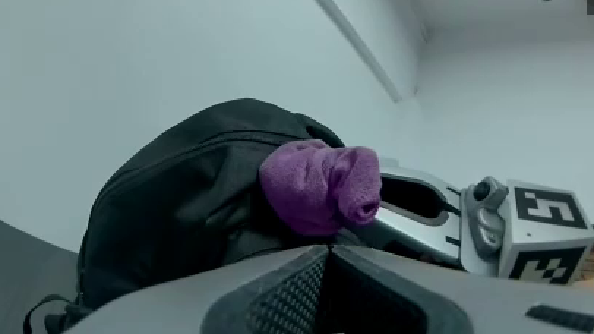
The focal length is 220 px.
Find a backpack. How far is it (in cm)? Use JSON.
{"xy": [179, 197], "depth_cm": 14.2}
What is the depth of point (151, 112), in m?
0.564
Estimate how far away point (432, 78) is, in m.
1.792
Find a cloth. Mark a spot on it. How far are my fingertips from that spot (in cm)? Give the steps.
Where the fingertips would meet: pixel (341, 242), depth ≈ 11.0 cm
Cloth: pixel (318, 185), depth ≈ 14.1 cm
Forward = object depth - fingertip depth = 14.1 - 11.0 = 3.1 cm
Right of the fingertips ≈ -1.3 cm
Down from the fingertips ≈ -2.5 cm
Total distance = √(forward² + right² + down²) = √(3.1² + (-1.3)² + (-2.5)²) = 4.2 cm
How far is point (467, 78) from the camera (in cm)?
157.7
